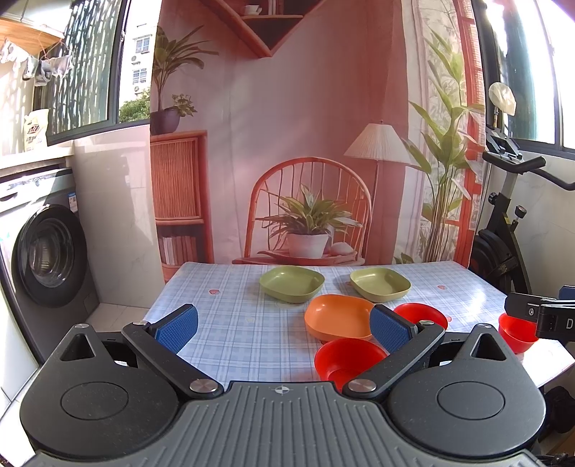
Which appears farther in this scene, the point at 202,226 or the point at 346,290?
the point at 202,226

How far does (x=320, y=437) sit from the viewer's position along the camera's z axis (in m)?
0.04

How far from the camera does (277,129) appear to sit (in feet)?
2.55

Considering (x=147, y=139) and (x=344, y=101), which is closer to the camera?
(x=344, y=101)

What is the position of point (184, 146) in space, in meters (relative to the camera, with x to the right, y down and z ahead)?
(-0.312, -0.306, 0.779)

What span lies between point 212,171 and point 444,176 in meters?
0.82

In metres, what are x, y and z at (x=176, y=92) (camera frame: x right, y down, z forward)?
(-0.340, -0.484, 0.720)

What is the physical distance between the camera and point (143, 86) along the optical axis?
114.4cm

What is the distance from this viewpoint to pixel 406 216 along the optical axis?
2.942 ft

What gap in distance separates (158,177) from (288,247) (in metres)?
0.50

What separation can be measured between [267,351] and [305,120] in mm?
662

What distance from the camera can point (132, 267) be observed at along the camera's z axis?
1322 mm

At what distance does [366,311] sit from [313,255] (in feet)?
1.30

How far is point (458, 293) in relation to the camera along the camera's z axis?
623mm

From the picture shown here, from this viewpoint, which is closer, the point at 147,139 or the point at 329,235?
the point at 329,235

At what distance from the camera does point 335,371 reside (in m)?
0.40

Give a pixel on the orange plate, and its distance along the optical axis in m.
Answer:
(338,316), 0.552 m

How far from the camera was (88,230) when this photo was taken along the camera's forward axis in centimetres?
123.7

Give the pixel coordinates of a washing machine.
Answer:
(47,252)
